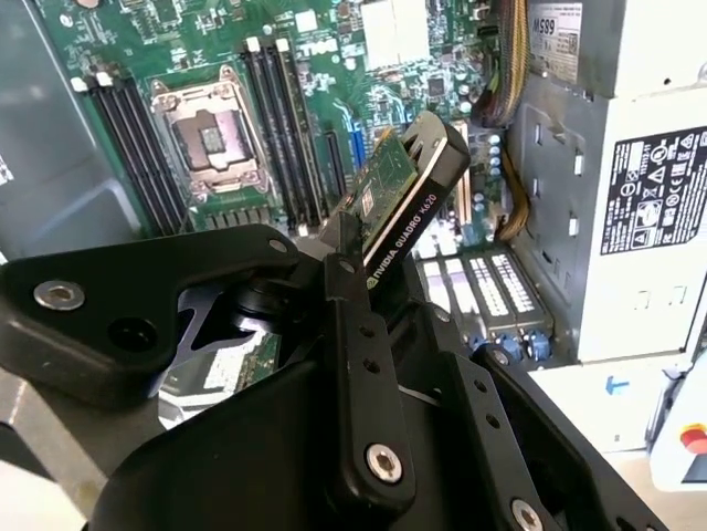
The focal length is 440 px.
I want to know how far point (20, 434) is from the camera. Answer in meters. 0.062 meters
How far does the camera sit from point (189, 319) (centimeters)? 9.1 centimeters
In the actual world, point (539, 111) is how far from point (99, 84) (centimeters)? 31.3 centimeters
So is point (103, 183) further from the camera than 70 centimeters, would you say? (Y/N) N
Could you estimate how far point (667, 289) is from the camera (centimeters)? 25.3 centimeters
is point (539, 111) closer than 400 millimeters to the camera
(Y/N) Y
